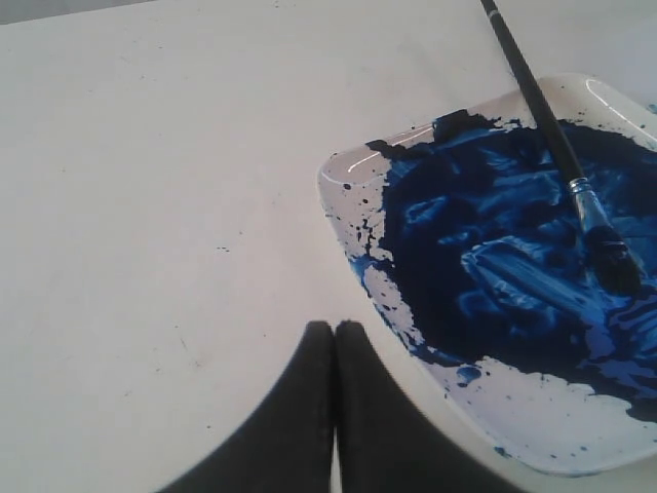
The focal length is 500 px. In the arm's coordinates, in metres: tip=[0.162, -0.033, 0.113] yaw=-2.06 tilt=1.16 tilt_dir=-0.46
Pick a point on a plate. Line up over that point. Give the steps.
Plate: pixel (544, 425)
Going straight down, the gripper lands: below the picture
Gap right in the picture ~ 0.079 m
Gap up in the picture ~ 0.025 m
Picture right, in the arm's axes = (cos(yaw), sin(yaw)) = (cos(-2.06), sin(-2.06)) = (-0.470, -0.883)
Picture up, in the arm's axes = (-sin(yaw), cos(yaw)) = (0.883, -0.470)
Move = gap right * picture right + gap up * picture up = 0.079 * (-0.470, -0.883) + 0.025 * (0.883, -0.470) = (-0.015, -0.082) m
New position = tip + move = (0.162, -0.033) + (-0.015, -0.082) = (0.147, -0.115) m
Length of the move = sqrt((-0.015)**2 + (-0.082)**2) = 0.083 m
Lined up before the move (within 0.02 m)? 0.083 >= 0.02, so no
